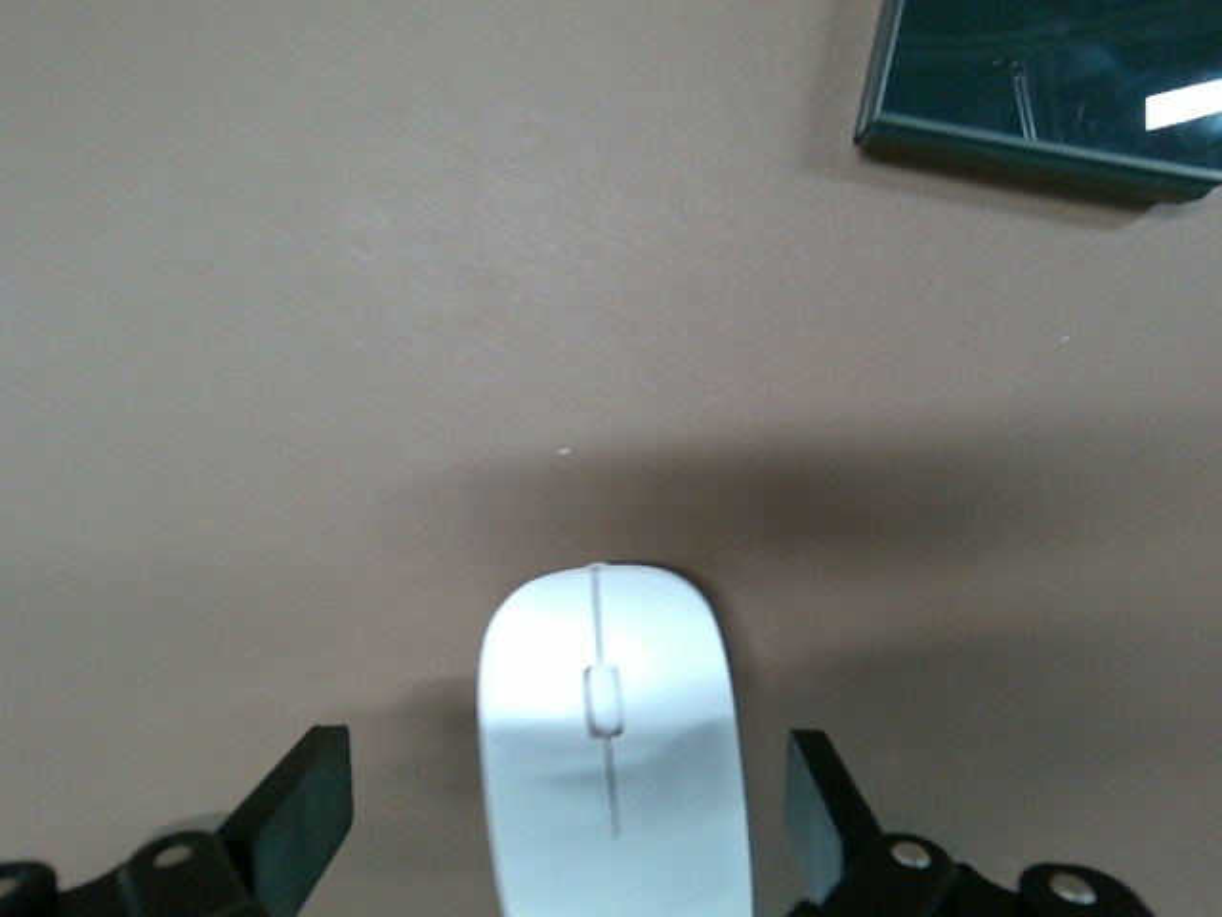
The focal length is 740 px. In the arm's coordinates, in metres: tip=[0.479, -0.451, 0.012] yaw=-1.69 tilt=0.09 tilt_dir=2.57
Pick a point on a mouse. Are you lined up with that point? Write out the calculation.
Mouse: at (611, 755)
Where the gripper would land: (570, 746)
Error right in the picture ≈ 0.009 m
Error up in the picture ≈ -0.002 m
Picture right, in the arm's axes = (cos(yaw), sin(yaw)) = (cos(-1.69), sin(-1.69)) = (-0.119, -0.993)
Picture up, in the arm's axes = (-sin(yaw), cos(yaw)) = (0.993, -0.119)
Move = error right · picture right + error up · picture up = 0.009 · (-0.119, -0.993) + (-0.002) · (0.993, -0.119) = (-0.003, -0.009) m
New position = tip + move = (0.479, -0.451) + (-0.003, -0.009) = (0.476, -0.460) m
Length of the move = √((-0.003)² + (-0.009)²) = 0.009 m
Lined up (within 0.02 m)? 0.009 < 0.02, so yes
